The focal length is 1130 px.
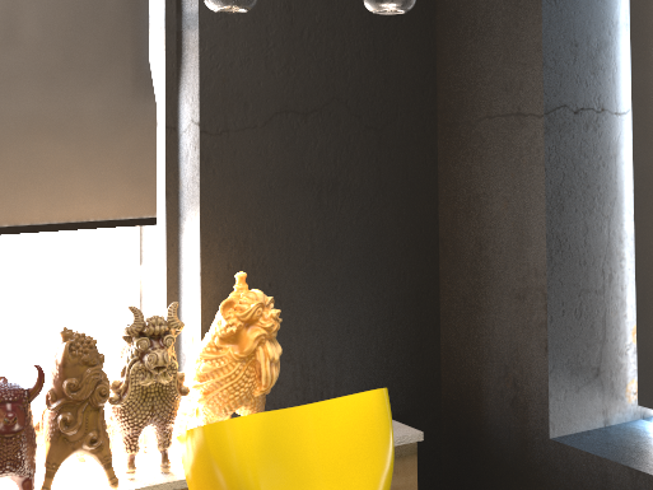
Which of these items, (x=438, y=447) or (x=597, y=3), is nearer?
(x=597, y=3)

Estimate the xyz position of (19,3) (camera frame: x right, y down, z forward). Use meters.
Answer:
(-1.12, -0.88, 4.07)

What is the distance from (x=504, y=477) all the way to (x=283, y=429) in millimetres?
1562

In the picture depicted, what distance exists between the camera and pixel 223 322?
389cm

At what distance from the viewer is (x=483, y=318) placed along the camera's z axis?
15.2 feet

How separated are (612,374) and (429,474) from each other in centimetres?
93

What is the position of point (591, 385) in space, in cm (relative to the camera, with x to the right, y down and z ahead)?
(102, 53, 444)

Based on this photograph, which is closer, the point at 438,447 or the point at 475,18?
the point at 475,18

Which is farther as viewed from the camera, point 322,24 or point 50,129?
point 322,24

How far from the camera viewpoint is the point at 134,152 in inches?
171

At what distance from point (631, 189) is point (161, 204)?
1.87 metres

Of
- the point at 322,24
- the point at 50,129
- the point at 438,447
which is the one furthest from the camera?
the point at 438,447

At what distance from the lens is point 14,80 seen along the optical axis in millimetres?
4093

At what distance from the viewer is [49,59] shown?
4152mm

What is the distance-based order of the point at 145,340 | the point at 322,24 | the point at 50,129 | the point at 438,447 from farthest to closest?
the point at 438,447 → the point at 322,24 → the point at 50,129 → the point at 145,340

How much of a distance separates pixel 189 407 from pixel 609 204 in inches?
69.8

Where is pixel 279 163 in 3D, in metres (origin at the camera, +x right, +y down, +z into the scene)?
(-0.18, -0.32, 4.43)

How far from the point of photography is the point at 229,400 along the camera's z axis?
12.9 feet

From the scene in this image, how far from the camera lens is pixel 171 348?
3.82 meters

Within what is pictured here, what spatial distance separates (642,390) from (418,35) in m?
1.69

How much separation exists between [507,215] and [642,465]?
1.04 m

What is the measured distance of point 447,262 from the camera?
15.8 feet

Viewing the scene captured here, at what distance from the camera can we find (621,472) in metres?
4.04
